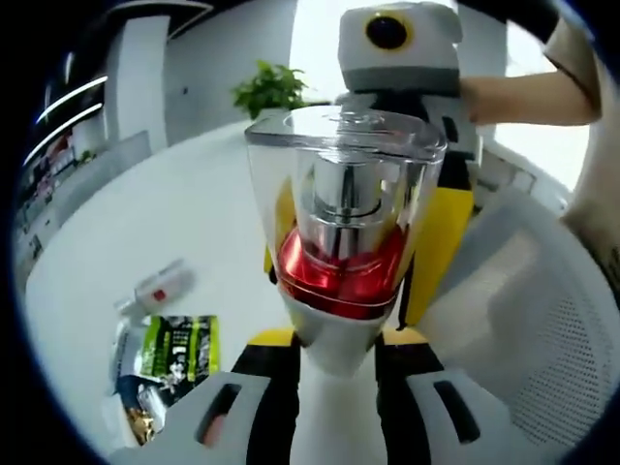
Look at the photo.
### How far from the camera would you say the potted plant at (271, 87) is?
Estimated at 0.673 m.

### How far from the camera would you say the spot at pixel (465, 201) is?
Estimated at 0.063 m.

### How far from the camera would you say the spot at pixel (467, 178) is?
Estimated at 0.067 m.

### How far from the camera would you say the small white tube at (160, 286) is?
Estimated at 0.167 m.

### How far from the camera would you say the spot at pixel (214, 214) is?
Estimated at 0.319 m.

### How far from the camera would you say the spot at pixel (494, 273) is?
Estimated at 0.204 m.

